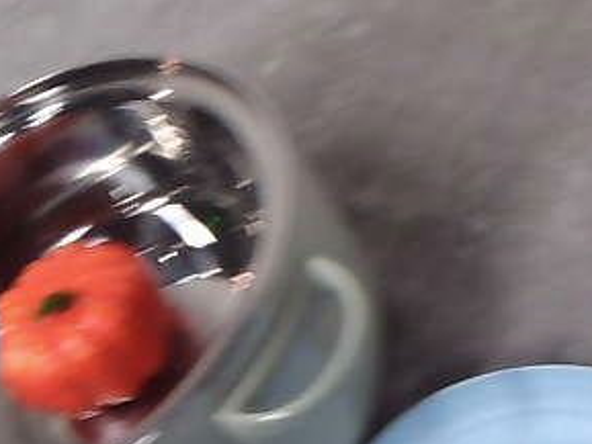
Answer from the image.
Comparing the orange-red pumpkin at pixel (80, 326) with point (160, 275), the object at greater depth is point (160, 275).
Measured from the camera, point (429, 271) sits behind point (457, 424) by 6.9 centimeters.
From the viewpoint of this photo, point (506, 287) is 46.3 centimeters away.
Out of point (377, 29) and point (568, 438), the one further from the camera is point (377, 29).
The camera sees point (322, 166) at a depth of 55.8 centimeters.
